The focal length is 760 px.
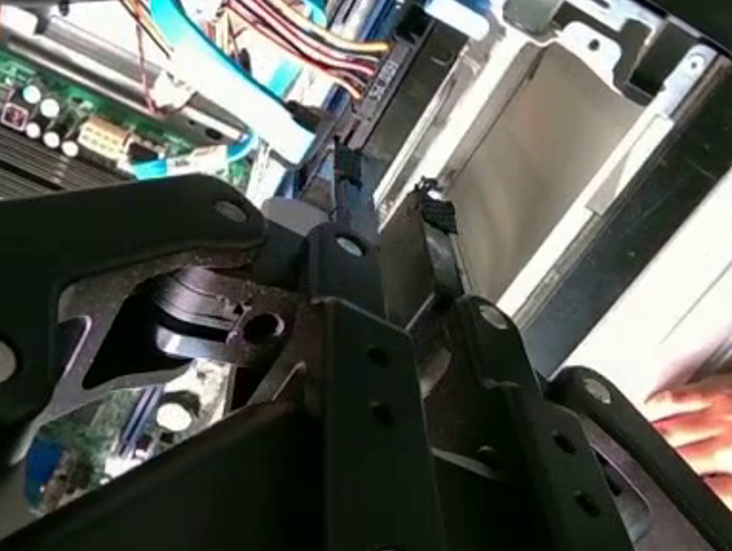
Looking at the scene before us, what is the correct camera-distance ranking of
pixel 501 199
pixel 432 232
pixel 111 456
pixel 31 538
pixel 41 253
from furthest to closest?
pixel 111 456
pixel 501 199
pixel 432 232
pixel 41 253
pixel 31 538

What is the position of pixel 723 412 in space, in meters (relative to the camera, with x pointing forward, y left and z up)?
(0.443, -0.205, -0.078)

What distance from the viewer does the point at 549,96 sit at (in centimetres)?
32.0

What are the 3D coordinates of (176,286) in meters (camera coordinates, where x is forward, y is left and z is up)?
(0.102, 0.026, -0.001)

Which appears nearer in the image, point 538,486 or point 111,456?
point 538,486

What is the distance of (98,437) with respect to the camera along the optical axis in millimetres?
453

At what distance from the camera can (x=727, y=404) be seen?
0.444 meters

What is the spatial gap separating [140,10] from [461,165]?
0.589 ft

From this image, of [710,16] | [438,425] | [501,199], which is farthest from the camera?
[501,199]

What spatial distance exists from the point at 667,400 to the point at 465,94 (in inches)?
12.48

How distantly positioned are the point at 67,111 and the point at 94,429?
0.200m

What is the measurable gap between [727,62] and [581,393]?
116 millimetres

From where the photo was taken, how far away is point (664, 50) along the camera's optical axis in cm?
19.2

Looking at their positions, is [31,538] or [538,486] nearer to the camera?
[31,538]

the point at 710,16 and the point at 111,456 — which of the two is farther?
the point at 111,456

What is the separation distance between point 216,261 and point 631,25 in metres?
0.143

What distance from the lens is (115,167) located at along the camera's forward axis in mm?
361

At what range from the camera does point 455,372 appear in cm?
11.6

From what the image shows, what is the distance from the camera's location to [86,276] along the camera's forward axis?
0.083 m

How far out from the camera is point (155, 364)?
0.104 metres

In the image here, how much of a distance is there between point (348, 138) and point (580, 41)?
0.221ft

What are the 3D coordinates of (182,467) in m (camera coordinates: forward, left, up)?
(0.074, 0.018, -0.019)

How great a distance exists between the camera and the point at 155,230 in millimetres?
95
